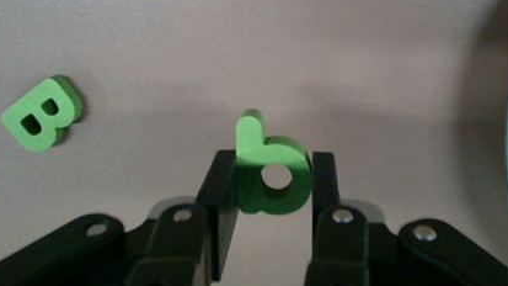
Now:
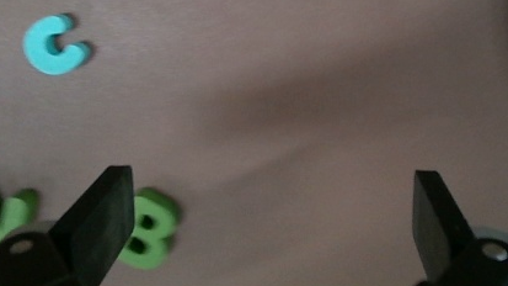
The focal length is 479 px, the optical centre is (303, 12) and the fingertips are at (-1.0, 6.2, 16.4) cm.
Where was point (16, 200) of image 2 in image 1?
out of view
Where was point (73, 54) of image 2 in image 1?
out of view
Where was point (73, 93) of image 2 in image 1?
out of view
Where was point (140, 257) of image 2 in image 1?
[28, 136]
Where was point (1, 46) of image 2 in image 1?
out of view
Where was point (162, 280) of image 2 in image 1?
[41, 168]
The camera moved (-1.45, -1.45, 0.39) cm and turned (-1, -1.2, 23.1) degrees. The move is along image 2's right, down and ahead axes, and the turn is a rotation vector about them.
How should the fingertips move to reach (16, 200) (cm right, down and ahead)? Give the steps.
Same point in image 1: out of view, so can't triangulate
Estimated depth ~ 20.8 cm
Right of the camera ~ -12.7 cm
Down from the camera ~ 8.2 cm
Offset = (right, down, depth) - fingertips = (-12.7, 8.2, 20.8) - (-1.0, 6.2, 16.4) = (-11.7, 2.0, 4.4) cm
Between the fingers? no
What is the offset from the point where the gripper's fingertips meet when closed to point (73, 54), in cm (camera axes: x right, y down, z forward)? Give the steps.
Same point in image 1: out of view, so can't triangulate
Estimated depth ~ 20.3 cm
Right of the camera ~ -9.9 cm
Down from the camera ~ 1.8 cm
Offset = (right, down, depth) - fingertips = (-9.9, 1.8, 20.3) - (-1.0, 6.2, 16.4) = (-8.9, -4.4, 3.9) cm
Between the fingers? no
